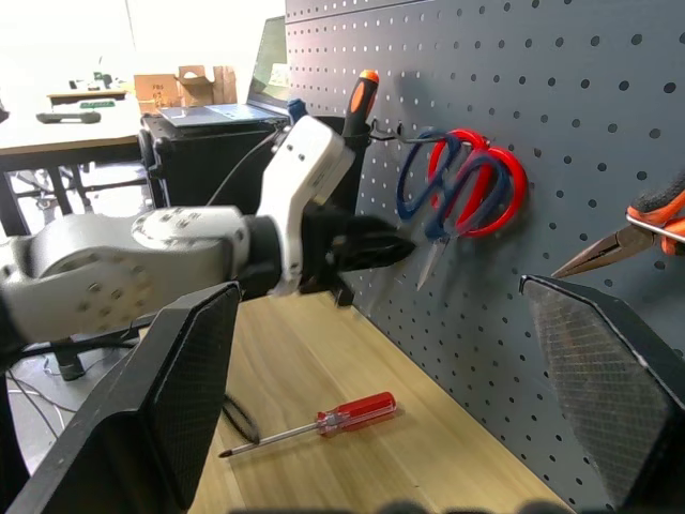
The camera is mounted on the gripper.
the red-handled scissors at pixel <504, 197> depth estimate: 31.7 cm
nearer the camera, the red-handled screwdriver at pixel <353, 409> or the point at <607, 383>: The point at <607, 383>
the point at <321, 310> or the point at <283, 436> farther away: The point at <321, 310>
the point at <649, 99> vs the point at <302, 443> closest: The point at <649, 99>
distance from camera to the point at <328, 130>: 25.5 cm
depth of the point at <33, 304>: 21.3 cm
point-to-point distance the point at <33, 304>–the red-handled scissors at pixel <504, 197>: 30.8 cm
